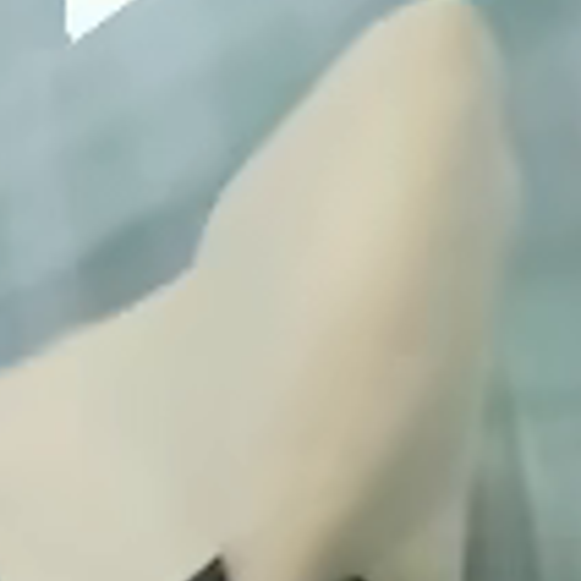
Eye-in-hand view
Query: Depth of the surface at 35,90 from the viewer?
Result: Around 42.1 centimeters.
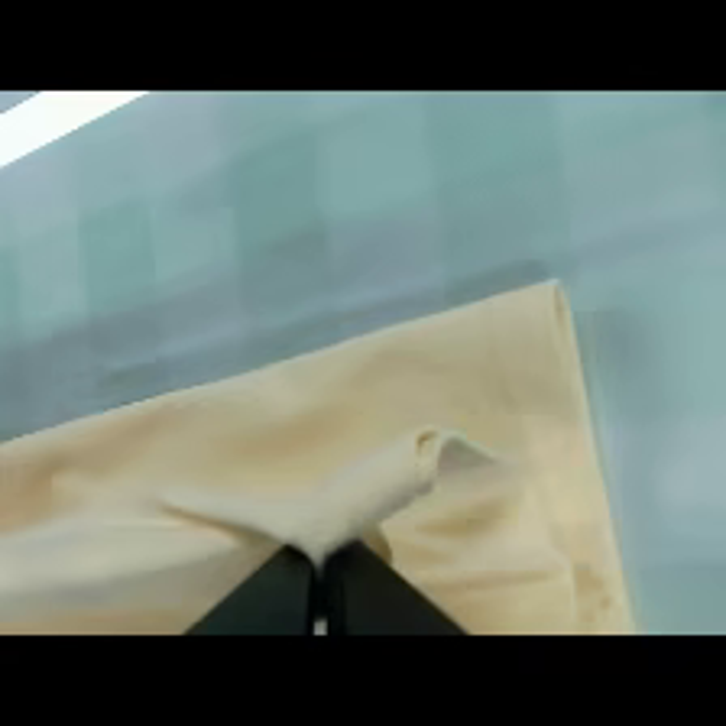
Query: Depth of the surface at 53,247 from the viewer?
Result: Around 32.5 centimeters.
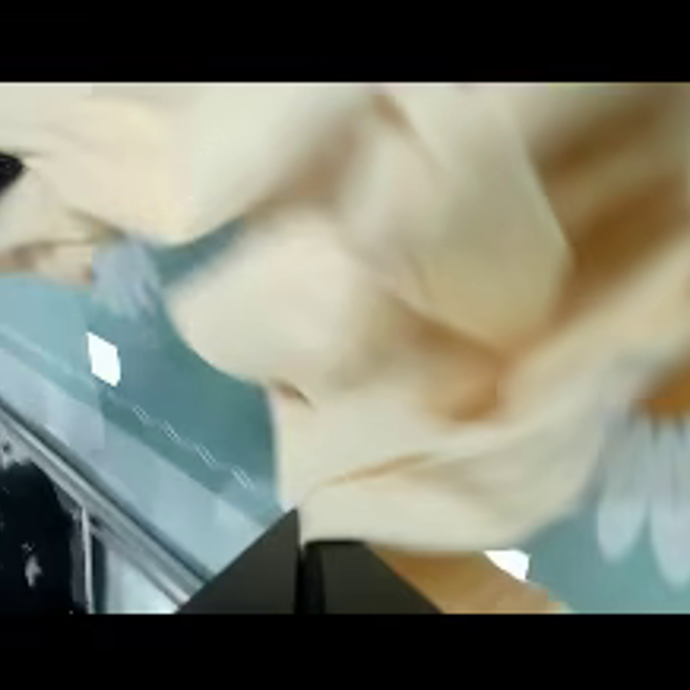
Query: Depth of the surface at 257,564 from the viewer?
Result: Around 15.0 centimeters.
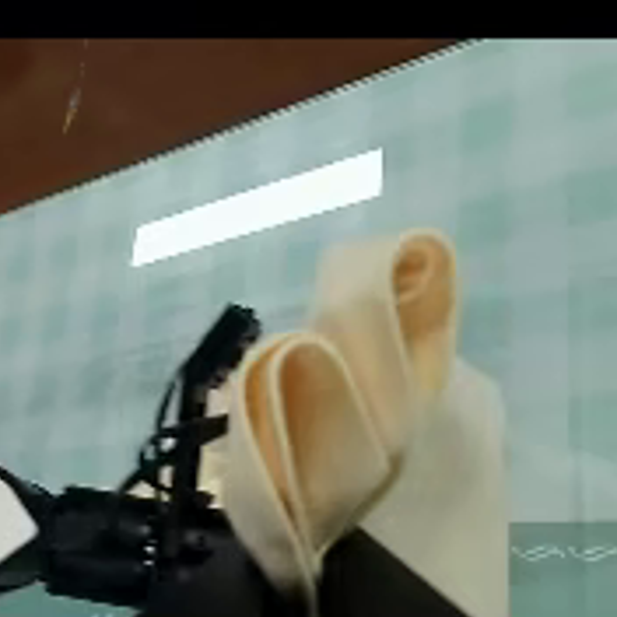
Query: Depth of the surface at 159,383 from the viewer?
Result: Around 70.6 centimeters.
